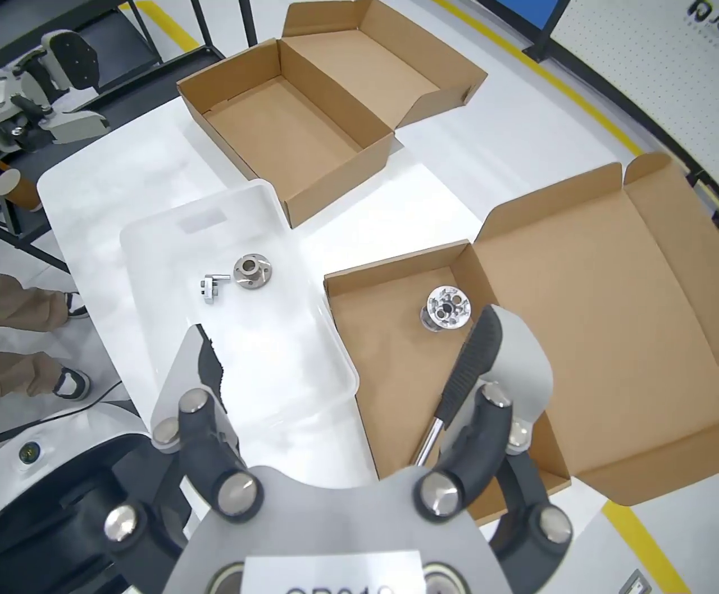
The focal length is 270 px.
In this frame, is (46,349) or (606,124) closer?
(46,349)

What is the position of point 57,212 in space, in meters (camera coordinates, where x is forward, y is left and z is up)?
(0.429, 0.487, 0.146)

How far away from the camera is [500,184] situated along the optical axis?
1.178 meters

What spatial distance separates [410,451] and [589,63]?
214.2cm

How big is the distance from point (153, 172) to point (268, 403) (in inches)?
17.64

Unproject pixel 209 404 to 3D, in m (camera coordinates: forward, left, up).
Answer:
(0.079, 0.040, -0.031)

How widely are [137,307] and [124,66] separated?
1.611 m

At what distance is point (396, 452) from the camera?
34.9 cm

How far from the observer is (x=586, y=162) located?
1246mm

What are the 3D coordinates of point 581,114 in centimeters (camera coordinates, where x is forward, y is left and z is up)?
(133.5, -128.0, 100.2)

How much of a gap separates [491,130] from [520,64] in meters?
0.613

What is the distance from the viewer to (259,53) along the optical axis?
1.592 feet

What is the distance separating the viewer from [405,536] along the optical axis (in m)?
0.052

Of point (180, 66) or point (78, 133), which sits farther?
point (180, 66)

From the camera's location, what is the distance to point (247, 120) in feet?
1.693

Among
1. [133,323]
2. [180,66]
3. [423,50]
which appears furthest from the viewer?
[180,66]

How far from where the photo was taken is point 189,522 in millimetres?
531

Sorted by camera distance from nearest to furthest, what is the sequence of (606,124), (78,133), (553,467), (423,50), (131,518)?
1. (131,518)
2. (78,133)
3. (553,467)
4. (423,50)
5. (606,124)

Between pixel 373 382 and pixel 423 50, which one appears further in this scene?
pixel 423 50

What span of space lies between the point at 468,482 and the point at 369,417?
0.321 m

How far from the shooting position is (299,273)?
400 millimetres

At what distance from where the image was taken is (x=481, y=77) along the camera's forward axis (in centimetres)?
47.5

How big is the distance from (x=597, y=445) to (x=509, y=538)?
346 millimetres
